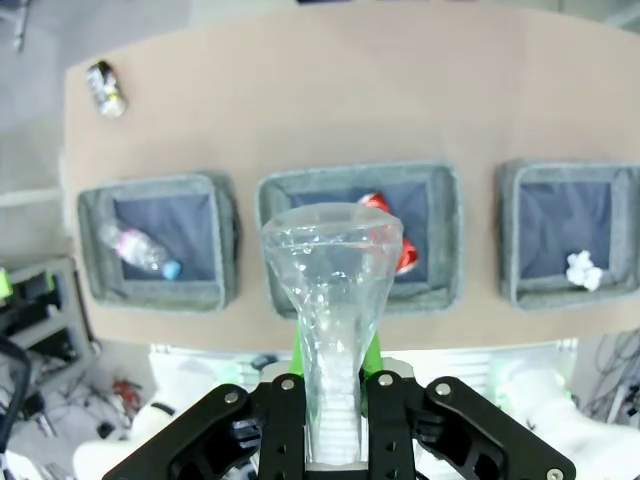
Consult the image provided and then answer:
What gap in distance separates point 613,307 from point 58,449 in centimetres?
348.3

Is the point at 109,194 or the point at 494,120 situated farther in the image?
the point at 109,194

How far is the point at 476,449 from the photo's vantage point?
0.273ft

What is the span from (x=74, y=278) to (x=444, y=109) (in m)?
1.935

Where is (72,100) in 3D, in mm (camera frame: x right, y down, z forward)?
(-515, -312, 601)

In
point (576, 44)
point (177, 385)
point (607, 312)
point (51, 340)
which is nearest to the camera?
point (576, 44)

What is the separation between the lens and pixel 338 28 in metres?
0.515

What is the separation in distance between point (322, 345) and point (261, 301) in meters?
0.529

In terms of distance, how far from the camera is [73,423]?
1.976 meters

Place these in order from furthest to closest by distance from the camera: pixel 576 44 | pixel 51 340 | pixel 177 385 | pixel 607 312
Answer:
pixel 51 340, pixel 177 385, pixel 607 312, pixel 576 44

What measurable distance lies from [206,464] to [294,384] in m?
0.036

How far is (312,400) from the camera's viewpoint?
0.103m

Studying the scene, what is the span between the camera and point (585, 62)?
46.0cm

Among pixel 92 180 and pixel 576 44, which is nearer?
pixel 576 44

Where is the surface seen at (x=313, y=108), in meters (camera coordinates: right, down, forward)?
(-0.006, -0.222, 0.549)

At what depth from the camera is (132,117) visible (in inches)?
23.28

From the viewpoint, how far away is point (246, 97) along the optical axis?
0.559 m

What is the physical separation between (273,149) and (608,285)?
0.639 metres

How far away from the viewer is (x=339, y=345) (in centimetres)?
11.1

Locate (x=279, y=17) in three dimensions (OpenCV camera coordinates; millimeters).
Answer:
(-63, -386, 523)

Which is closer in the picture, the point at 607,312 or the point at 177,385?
the point at 607,312

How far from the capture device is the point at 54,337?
5.060ft

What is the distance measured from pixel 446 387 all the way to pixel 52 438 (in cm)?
331.5
